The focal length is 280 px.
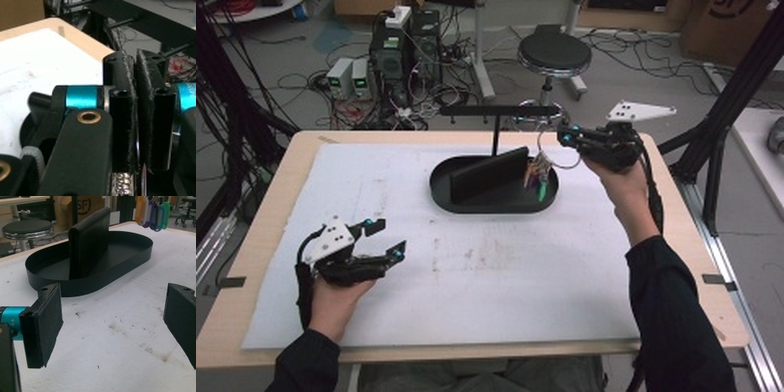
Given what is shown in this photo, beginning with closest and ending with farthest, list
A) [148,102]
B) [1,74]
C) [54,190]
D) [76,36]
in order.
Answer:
[54,190], [148,102], [1,74], [76,36]

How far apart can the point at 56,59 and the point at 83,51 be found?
6.1 centimetres

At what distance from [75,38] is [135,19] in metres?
0.412

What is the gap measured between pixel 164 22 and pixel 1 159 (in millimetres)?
217

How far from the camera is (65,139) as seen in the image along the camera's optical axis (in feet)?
0.218

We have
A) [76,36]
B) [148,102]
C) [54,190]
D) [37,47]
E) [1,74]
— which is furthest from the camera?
[76,36]

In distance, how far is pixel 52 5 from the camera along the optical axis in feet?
6.825

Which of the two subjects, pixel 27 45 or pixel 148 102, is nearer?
pixel 148 102

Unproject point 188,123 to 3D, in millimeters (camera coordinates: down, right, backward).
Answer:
(7, 24, -72)

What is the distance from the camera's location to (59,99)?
92mm

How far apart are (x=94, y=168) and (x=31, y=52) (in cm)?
56.6

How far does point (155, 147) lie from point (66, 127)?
0.114ft

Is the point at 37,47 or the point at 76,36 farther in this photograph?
the point at 76,36

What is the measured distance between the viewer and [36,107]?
320mm

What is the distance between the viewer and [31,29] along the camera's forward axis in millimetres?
722

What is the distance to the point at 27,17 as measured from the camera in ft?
6.610

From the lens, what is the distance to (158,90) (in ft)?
0.280

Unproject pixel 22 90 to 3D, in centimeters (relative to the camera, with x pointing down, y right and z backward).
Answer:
(-1.2, -13.1, -48.6)

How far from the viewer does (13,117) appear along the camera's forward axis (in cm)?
43.3

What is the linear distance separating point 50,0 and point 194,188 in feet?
7.156

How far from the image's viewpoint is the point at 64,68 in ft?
1.782

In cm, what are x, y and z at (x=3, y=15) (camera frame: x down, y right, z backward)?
(-56.9, -65.4, -192.1)
